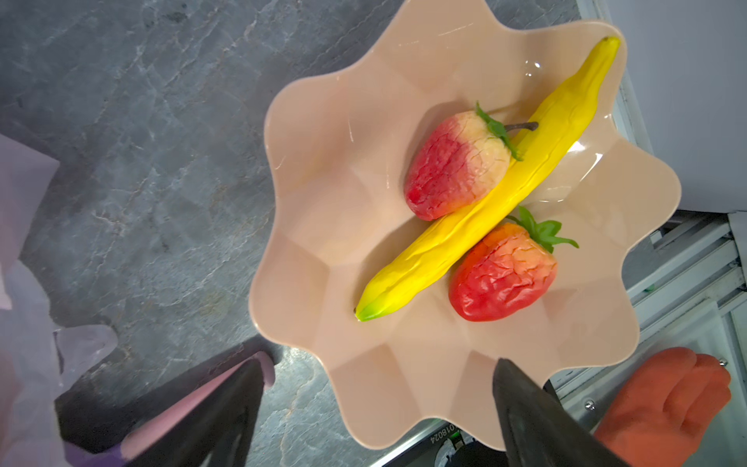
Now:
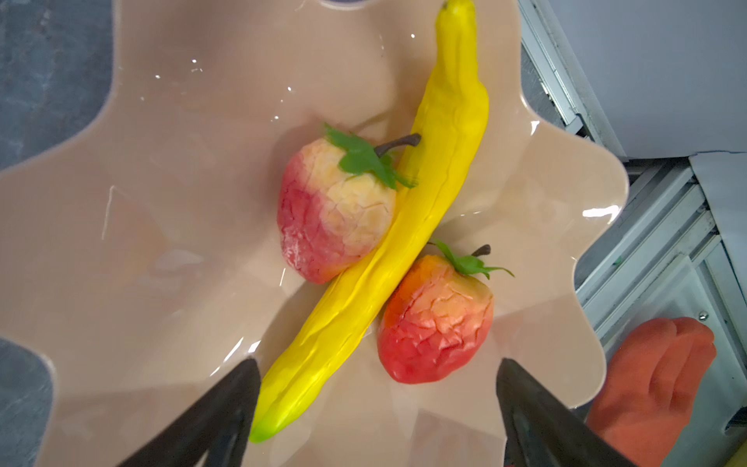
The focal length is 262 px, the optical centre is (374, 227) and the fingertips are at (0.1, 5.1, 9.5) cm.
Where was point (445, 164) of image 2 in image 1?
[550, 147]
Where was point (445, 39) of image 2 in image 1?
[597, 57]
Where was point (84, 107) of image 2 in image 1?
[304, 58]
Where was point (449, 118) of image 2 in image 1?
[567, 113]
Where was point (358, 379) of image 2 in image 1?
[428, 310]
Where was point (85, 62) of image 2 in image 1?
[314, 30]
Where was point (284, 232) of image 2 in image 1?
[421, 172]
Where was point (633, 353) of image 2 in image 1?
[653, 371]
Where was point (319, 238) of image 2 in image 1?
[460, 173]
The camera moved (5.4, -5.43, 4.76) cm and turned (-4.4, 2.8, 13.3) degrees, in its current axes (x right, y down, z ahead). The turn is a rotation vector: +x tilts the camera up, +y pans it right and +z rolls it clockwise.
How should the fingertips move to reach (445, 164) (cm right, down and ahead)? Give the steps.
Match in image 1: (550, 147)
Lens distortion: small
Without the rotation = (550, 147) rotated by (4.4, -2.8, -13.3) degrees = (512, 90)
Disparity in y = 90 − 164 = -74 px
Pixels from centre = 90 − 227 = -137 px
Depth = (focal length × move down − pixels from centre × move ahead) / disparity = (262 × (-5.43) − (-137) × 4.76) / (-74) = (-1422.66 − (-652.12)) / (-74) = -770.54 / (-74) = 10.4 cm
Right of the camera ≈ 2.8 cm
Down from the camera ≈ -2.3 cm
Offset = (right, down, depth) − fingertips = (2.8, -2.3, 10.4) − (0.1, 5.1, 9.5) = (2.7, -7.4, 0.9) cm
Between the fingers? no
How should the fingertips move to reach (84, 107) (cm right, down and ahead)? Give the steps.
Match in image 1: (304, 58)
Lens distortion: small
Without the rotation = (304, 58) rotated by (4.4, -2.8, -13.3) degrees = (244, 49)
Disparity in x = 244 − 84 = 160 px
Pixels from centre = 244 − 374 = -130 px
Depth = (focal length × move right − pixels from centre × move ahead) / disparity = (262 × 5.4 − (-130) × 4.76) / 160 = (1414.8 − (-618.8)) / 160 = 2033.6 / 160 = 12.7 cm
Right of the camera ≈ -14.2 cm
Down from the camera ≈ -5.4 cm
Offset = (right, down, depth) − fingertips = (-14.2, -5.4, 12.7) − (0.1, 5.1, 9.5) = (-14.3, -10.5, 3.2) cm
Between the fingers? no
